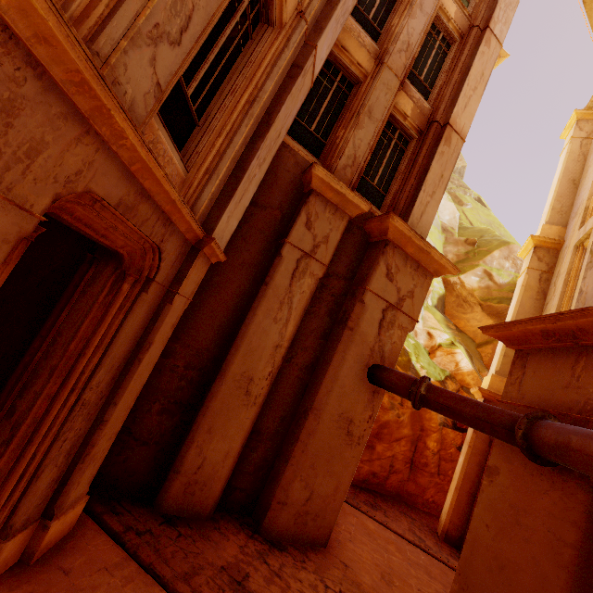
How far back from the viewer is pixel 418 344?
1612 cm

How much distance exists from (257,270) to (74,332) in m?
3.71

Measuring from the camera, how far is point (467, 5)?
981 cm

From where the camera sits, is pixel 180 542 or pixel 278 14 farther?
pixel 180 542

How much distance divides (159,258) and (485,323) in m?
21.3

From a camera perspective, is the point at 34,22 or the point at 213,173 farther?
the point at 213,173

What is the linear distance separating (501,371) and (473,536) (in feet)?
26.3

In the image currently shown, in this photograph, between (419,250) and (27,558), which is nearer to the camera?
(27,558)

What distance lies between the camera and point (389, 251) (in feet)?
24.2

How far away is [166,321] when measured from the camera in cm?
436

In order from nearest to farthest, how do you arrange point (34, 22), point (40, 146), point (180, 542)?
point (34, 22) < point (40, 146) < point (180, 542)

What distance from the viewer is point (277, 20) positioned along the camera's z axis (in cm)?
443

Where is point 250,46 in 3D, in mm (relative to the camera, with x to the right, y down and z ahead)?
(-666, -3625, 4305)

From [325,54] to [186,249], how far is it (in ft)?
16.0

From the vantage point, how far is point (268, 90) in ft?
15.0

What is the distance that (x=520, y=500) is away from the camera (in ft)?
15.3

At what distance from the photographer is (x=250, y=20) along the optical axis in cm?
405

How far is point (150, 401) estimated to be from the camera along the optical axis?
223 inches

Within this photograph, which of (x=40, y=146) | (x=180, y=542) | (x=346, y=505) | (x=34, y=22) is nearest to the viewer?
(x=34, y=22)

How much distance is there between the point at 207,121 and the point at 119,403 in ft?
13.3

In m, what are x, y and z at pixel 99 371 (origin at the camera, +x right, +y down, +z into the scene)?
(-2.40, 0.91, 3.61)

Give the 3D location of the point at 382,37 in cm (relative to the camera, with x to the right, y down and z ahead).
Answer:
(235, -709, 812)

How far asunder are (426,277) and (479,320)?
14.6 metres
